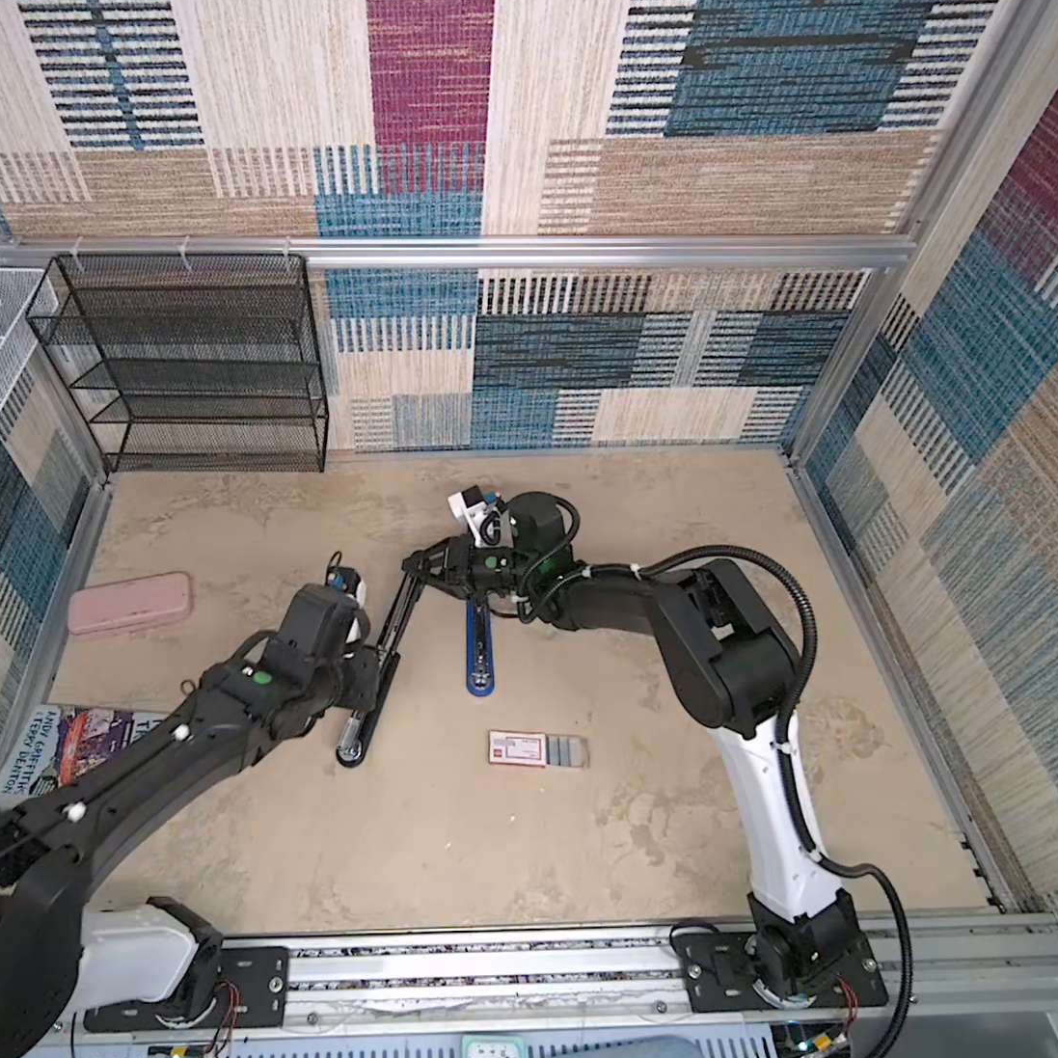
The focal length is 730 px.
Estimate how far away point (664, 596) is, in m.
0.640
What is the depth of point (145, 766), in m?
0.507
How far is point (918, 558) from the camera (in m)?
1.001
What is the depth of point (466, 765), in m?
0.898
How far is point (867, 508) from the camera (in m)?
1.107
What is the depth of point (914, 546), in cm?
100.7
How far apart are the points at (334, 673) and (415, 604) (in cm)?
26.6
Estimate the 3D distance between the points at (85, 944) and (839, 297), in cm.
118.9
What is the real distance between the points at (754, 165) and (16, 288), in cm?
95.1
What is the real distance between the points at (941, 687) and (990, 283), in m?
0.507
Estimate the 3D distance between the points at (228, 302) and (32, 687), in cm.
60.3
